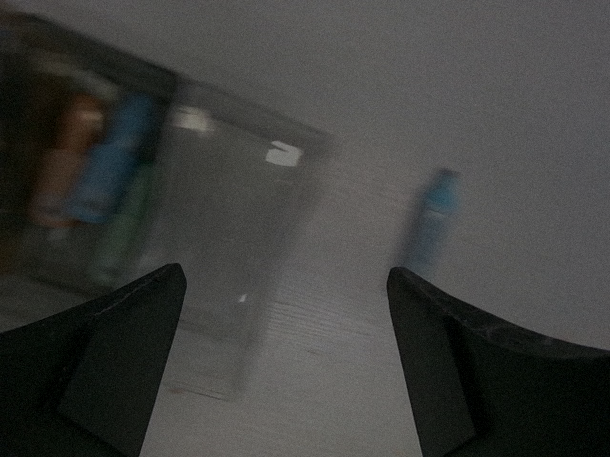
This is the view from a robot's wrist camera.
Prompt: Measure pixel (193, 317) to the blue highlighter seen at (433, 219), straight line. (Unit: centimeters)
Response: 18.7 centimetres

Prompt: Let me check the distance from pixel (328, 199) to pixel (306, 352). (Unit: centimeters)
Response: 11.7 centimetres

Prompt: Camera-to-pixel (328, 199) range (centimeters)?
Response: 26.7 centimetres

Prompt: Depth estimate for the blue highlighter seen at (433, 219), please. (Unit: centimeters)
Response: 27.0 centimetres

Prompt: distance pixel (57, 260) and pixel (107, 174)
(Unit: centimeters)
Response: 7.5 centimetres

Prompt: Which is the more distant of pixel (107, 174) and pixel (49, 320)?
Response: Pixel (107, 174)

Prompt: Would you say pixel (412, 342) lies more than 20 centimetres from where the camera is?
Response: No

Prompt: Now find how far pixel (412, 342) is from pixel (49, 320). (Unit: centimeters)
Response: 10.1 centimetres

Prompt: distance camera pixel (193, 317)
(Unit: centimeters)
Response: 26.7 centimetres

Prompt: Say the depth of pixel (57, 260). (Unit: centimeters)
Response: 24.6 centimetres

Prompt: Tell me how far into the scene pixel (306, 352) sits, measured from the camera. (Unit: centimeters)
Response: 28.3 centimetres

